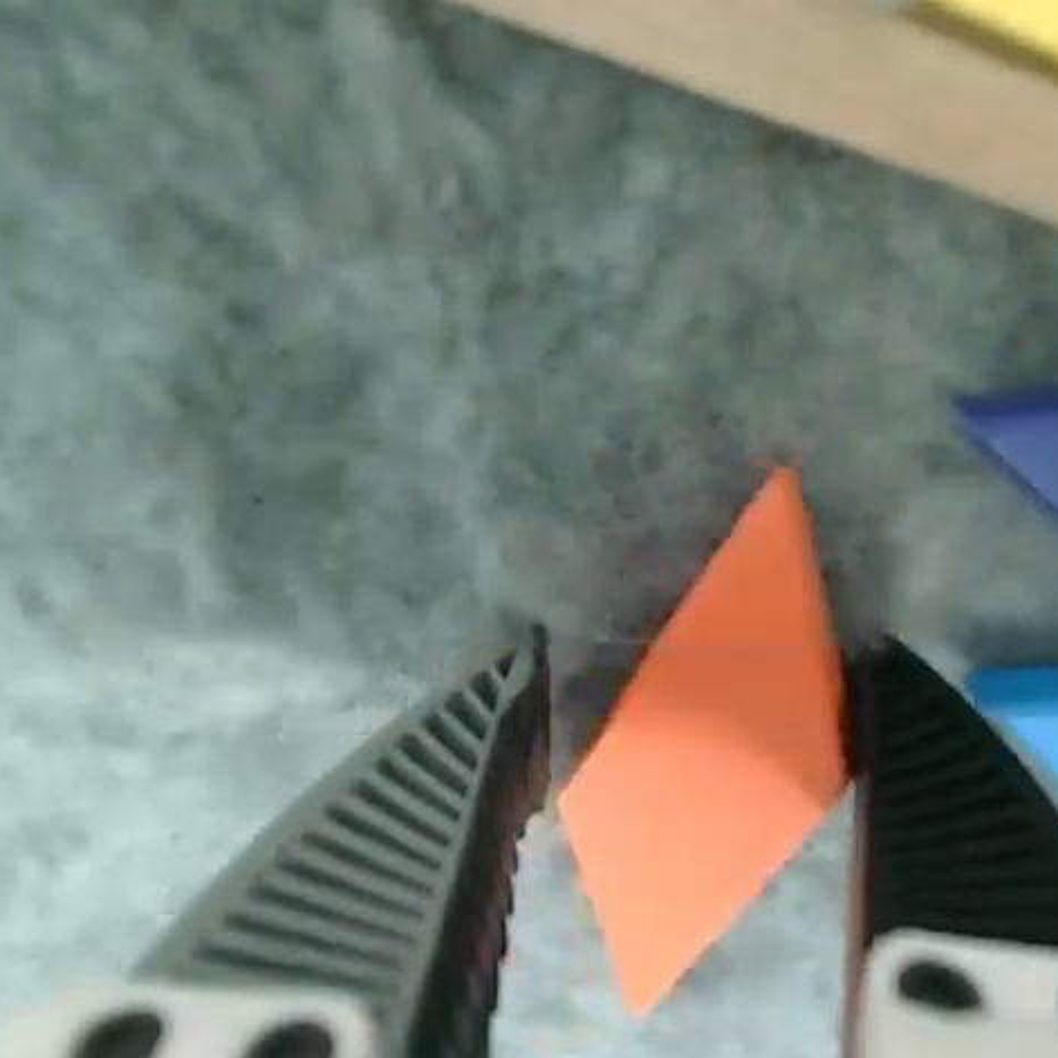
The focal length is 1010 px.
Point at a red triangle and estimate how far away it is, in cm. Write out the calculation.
Location: (711, 774)
Edge pixels: (631, 683), (823, 816)
Span in the image = sqrt((823 - 631)^2 + (816 - 683)^2) = 234 px
Real span: about 2.5 cm
Distance from the camera = focal length * real span / span in the image = 1010 * 2.5 / 234 = 10.8 cm
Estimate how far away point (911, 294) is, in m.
0.099
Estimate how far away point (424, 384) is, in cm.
10.1
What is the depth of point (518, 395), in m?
0.102
